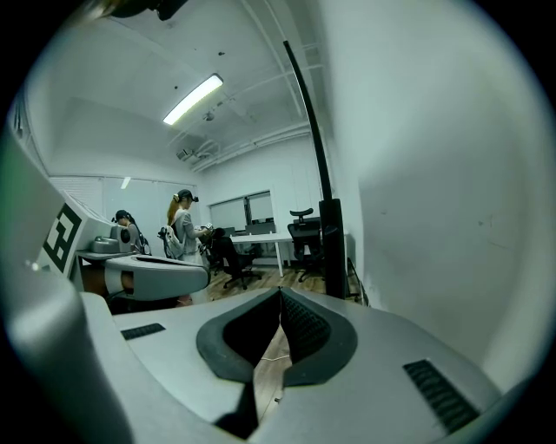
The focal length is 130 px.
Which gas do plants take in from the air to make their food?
Carbon dioxide
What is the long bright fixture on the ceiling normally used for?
Lighting the room
How far is the spot at pixel x=258, y=241 beyond the spot at pixel x=358, y=284 as seen from the camera? (in cm)
By about 84 centimetres.
Is it the case that the black post at x=332, y=247 is closer to the camera than the spot at pixel x=310, y=144? Reply YES or NO.
YES
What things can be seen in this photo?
There are two people, a white table, black office chairs, a ceiling light, windows, a tall black post and grey robot or gripper parts.
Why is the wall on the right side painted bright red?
It isn't red; it's a pale whitish colour.
Estimate how far from the lens the spot at pixel x=253, y=100 is. (in cm)
It's about 226 centimetres away.
